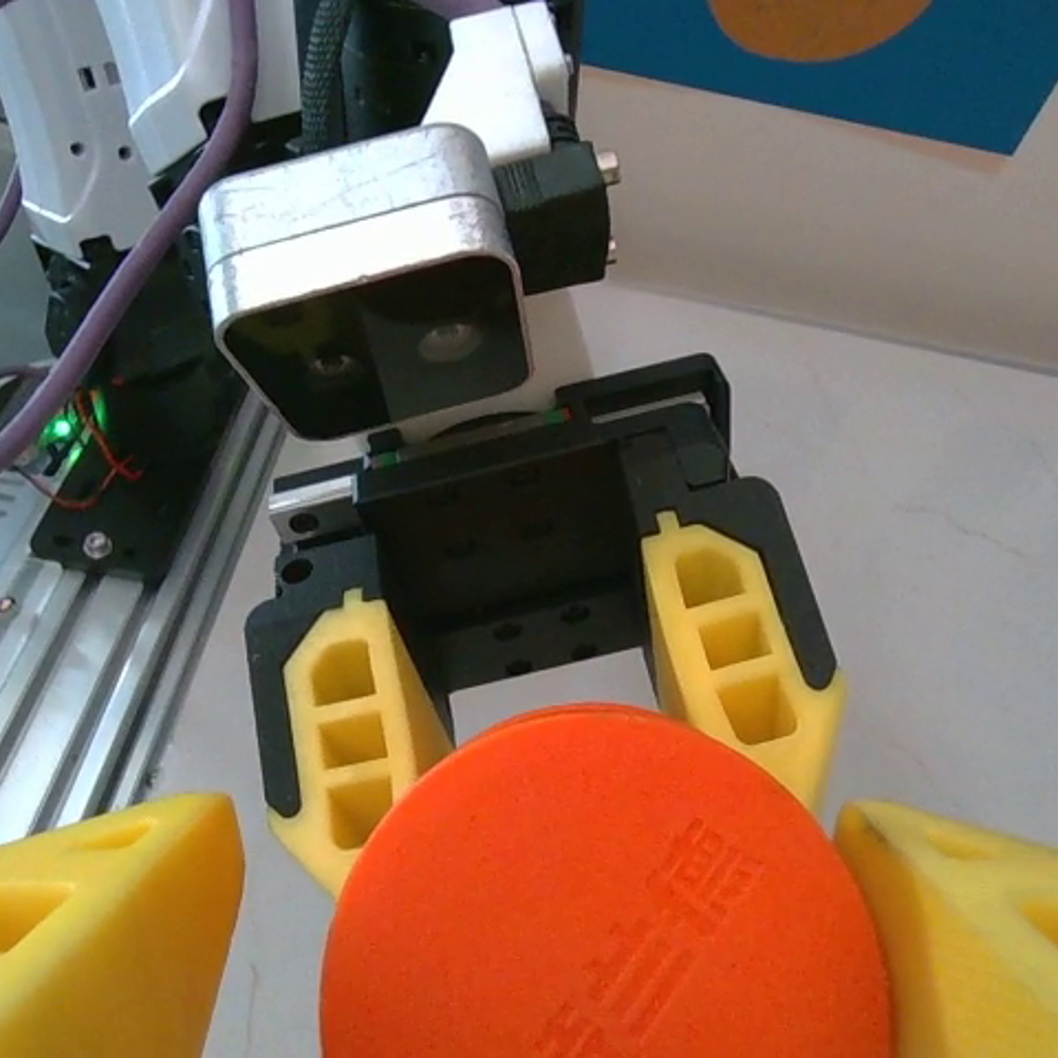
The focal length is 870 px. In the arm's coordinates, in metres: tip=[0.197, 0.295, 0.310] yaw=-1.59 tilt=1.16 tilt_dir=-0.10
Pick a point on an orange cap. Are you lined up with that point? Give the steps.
Orange cap: at (596, 887)
Where the gripper would land if lowered straight down: (537, 838)
Offset right in the picture ~ 0.002 m
Offset up in the picture ~ -0.009 m
Picture right, in the arm's axes = (cos(yaw), sin(yaw)) = (cos(-1.59), sin(-1.59)) = (-0.019, -1.000)
Picture up, in the arm's axes = (-sin(yaw), cos(yaw)) = (1.000, -0.019)
Move = offset right * picture right + offset up * picture up = 0.002 * (-0.019, -1.000) + (-0.009) * (1.000, -0.019) = (-0.009, -0.002) m
New position = tip + move = (0.197, 0.295) + (-0.009, -0.002) = (0.188, 0.293) m
Distance to move = sqrt((-0.009)**2 + (-0.002)**2) = 0.009 m
Lined up (within 0.02 m)? 0.009 < 0.02, so yes
